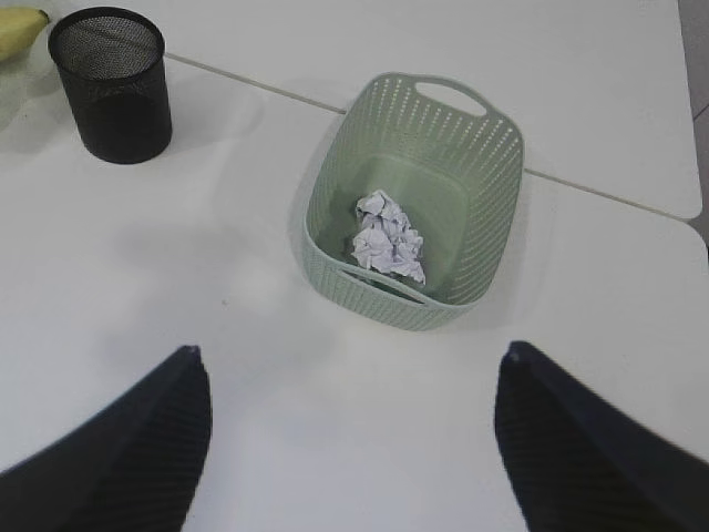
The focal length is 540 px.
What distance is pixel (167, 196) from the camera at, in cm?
about 49 cm
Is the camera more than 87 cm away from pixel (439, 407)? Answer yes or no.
no
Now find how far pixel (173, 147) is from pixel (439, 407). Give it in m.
about 0.33 m
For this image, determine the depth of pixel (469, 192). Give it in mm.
about 538 mm
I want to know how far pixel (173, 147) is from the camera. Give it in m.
about 0.51 m
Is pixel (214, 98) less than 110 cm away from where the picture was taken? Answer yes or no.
yes
